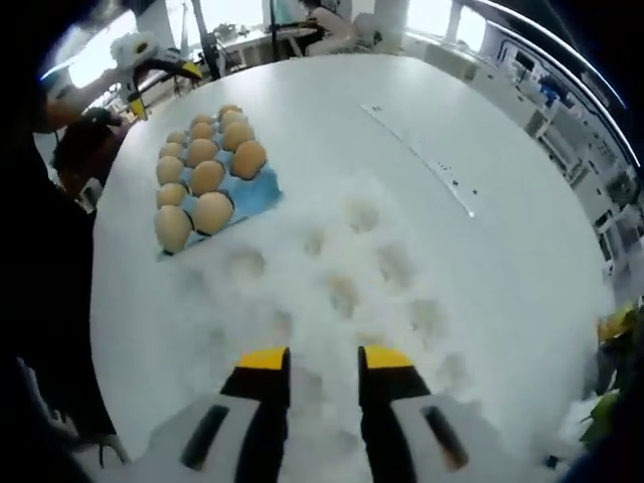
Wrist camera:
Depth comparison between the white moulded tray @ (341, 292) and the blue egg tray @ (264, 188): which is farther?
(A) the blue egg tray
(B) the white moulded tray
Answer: A
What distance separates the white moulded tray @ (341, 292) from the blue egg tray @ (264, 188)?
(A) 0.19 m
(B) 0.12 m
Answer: B
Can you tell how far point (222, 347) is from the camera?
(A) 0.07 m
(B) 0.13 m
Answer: B
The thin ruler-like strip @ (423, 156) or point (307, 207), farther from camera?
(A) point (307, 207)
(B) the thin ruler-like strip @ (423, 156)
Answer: B
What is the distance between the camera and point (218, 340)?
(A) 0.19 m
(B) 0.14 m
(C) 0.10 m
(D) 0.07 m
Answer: B
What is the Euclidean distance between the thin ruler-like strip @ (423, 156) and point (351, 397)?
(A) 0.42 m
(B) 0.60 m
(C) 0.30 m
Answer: C
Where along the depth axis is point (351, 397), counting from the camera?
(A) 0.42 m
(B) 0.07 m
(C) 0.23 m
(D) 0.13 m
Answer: D
